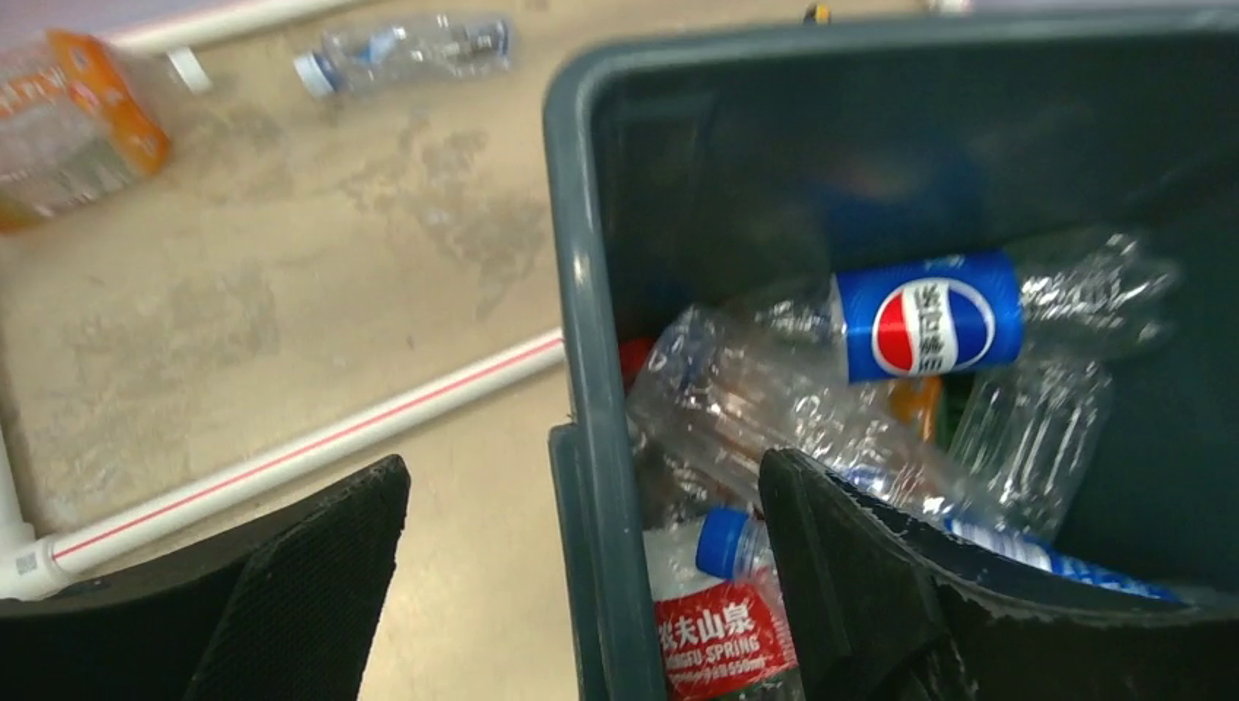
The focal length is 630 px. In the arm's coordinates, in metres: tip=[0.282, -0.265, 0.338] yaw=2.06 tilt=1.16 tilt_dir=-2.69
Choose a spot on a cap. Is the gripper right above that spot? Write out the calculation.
Cap: at (725, 525)
Where the gripper would land: (596, 457)
Gap right in the picture: about 0.064 m
Gap up in the picture: about -0.008 m
Picture right, in the arm's axes = (cos(yaw), sin(yaw)) = (cos(2.06), sin(2.06)) = (-0.470, 0.883)
Picture up, in the arm's axes = (-sin(yaw), cos(yaw)) = (-0.883, -0.470)
Move = gap right * picture right + gap up * picture up = 0.064 * (-0.470, 0.883) + (-0.008) * (-0.883, -0.470) = (-0.023, 0.060) m
Target = tip + move = (0.282, -0.265) + (-0.023, 0.060) = (0.259, -0.205) m
Distance to move = sqrt((-0.023)^2 + 0.060^2) = 0.064 m
Lined up (within 0.02 m)? 0.064 >= 0.02, so no
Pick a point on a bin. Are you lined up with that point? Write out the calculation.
Bin: at (772, 152)
Where the gripper would land: (596, 457)
Gap right in the picture: about 0.058 m
Gap up in the picture: about 0.107 m
Picture right, in the arm's axes = (cos(yaw), sin(yaw)) = (cos(2.06), sin(2.06)) = (-0.470, 0.883)
Picture up, in the arm's axes = (-sin(yaw), cos(yaw)) = (-0.883, -0.470)
Move = gap right * picture right + gap up * picture up = 0.058 * (-0.470, 0.883) + 0.107 * (-0.883, -0.470) = (-0.122, 0.001) m
Target = tip + move = (0.282, -0.265) + (-0.122, 0.001) = (0.160, -0.264) m
Distance to move = sqrt((-0.122)^2 + 0.001^2) = 0.122 m
Lined up (within 0.02 m)? 0.122 >= 0.02, so no
